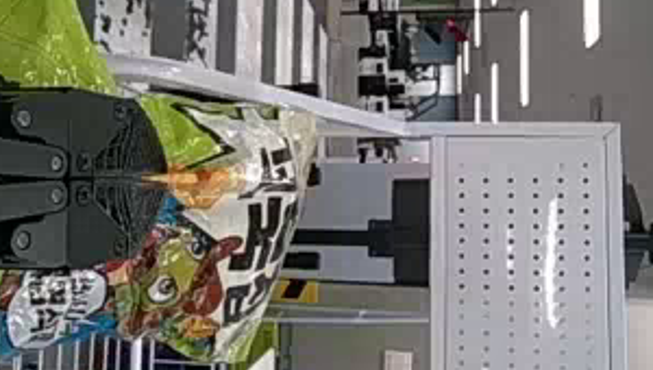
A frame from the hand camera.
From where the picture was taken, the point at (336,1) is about 650 cm away.
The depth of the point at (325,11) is 617 cm.
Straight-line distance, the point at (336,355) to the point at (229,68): 197 cm.
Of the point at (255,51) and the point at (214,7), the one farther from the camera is the point at (255,51).
